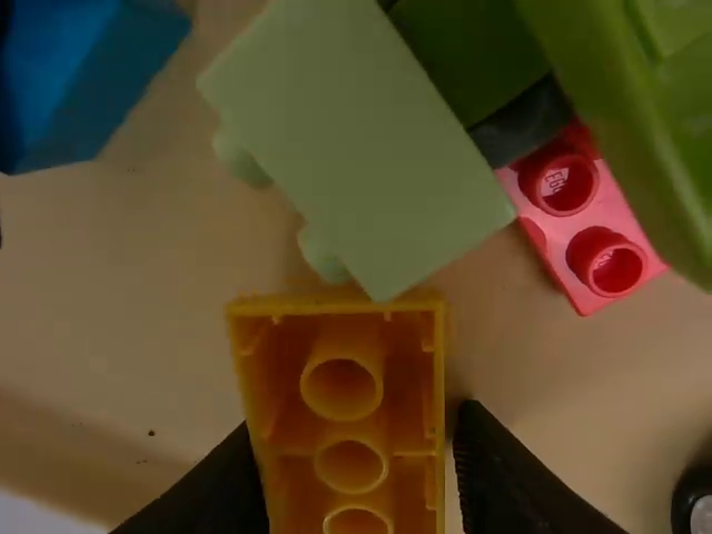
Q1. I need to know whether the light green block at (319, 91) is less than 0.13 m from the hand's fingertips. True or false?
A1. true

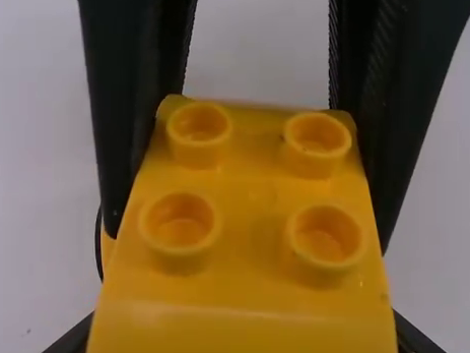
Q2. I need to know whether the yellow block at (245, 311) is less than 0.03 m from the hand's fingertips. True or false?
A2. false

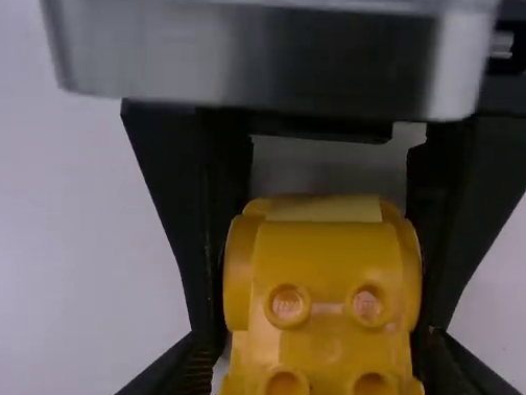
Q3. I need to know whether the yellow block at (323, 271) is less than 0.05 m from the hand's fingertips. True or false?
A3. true

